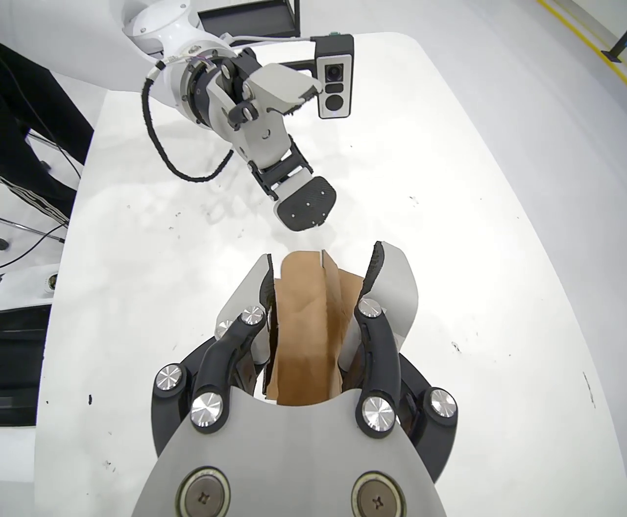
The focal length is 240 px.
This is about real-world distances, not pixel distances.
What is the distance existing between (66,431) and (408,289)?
345 millimetres

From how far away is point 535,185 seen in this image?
3.339ft

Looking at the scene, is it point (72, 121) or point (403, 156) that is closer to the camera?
point (403, 156)

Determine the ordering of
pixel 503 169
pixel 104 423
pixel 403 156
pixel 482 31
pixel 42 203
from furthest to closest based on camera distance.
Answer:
pixel 482 31, pixel 503 169, pixel 42 203, pixel 403 156, pixel 104 423

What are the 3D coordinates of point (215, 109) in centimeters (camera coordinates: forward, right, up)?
(19.0, -7.2, 11.3)

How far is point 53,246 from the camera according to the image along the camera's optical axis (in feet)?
2.80

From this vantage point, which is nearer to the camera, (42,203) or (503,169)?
(42,203)

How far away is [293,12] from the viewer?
0.95 meters

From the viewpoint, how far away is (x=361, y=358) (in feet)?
0.24

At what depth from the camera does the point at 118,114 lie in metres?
0.38

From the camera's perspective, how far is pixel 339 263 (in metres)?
0.27

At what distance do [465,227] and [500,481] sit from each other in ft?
0.82

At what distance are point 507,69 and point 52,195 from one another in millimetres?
2326

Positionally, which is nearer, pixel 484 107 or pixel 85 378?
pixel 85 378

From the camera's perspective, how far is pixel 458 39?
1.44 meters

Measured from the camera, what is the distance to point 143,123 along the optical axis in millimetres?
371

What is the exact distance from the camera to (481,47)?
1.41m

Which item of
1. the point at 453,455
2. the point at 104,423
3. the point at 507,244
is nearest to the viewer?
the point at 453,455

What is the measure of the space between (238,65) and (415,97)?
0.33m

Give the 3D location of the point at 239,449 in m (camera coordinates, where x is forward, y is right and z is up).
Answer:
(0.052, -0.014, -0.046)

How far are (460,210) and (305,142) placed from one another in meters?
0.22

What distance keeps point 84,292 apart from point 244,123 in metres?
0.27

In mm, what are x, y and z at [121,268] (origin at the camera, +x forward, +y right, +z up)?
(278, -216, -23)
